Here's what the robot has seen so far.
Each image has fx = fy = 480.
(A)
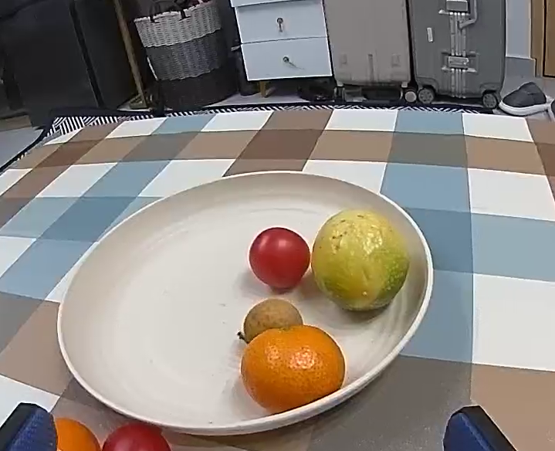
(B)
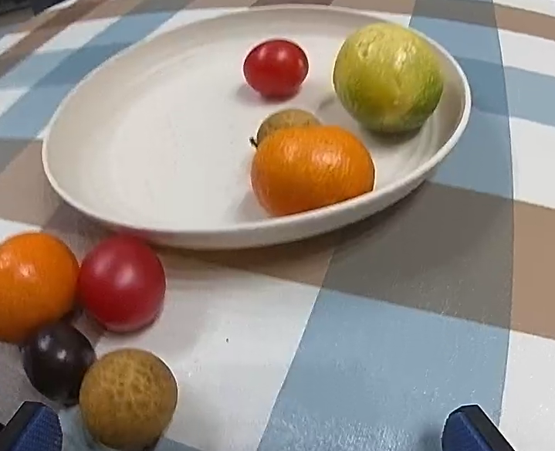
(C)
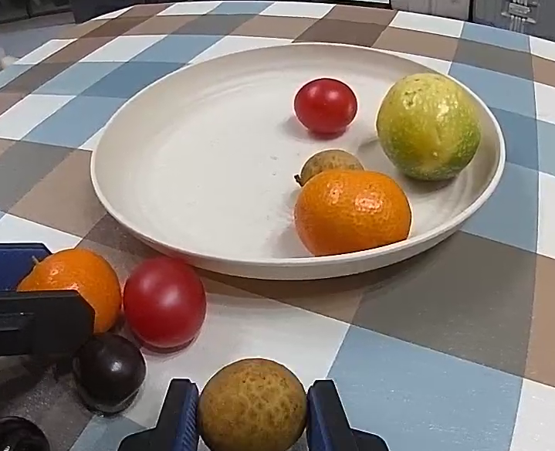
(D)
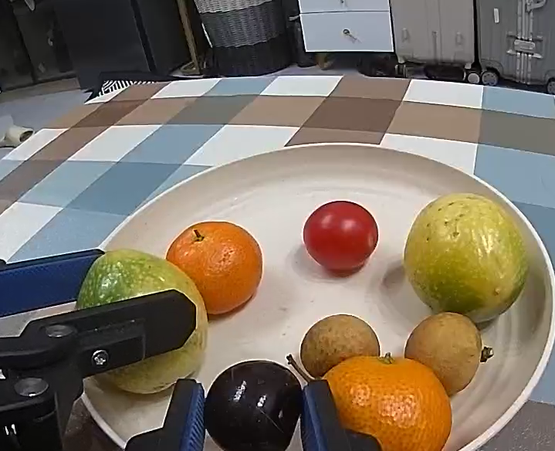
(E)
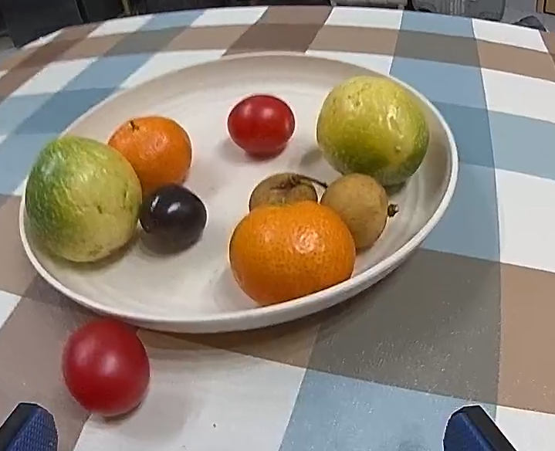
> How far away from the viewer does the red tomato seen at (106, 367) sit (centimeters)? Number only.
12.9
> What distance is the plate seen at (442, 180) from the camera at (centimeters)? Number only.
18.5
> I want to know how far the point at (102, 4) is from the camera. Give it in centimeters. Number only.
209.2
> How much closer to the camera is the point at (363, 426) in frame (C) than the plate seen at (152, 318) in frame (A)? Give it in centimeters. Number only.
12.0
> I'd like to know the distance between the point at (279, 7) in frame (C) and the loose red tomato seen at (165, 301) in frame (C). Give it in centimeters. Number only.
40.9
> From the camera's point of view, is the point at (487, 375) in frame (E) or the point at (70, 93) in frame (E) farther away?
point at (70, 93) in frame (E)
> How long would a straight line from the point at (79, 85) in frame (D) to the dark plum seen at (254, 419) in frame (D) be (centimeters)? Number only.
299.7
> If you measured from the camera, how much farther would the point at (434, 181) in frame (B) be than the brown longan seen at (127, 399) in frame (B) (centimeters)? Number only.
7.8
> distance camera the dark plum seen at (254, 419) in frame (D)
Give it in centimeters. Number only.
10.5
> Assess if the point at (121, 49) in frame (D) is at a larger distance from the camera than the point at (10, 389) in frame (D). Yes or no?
yes
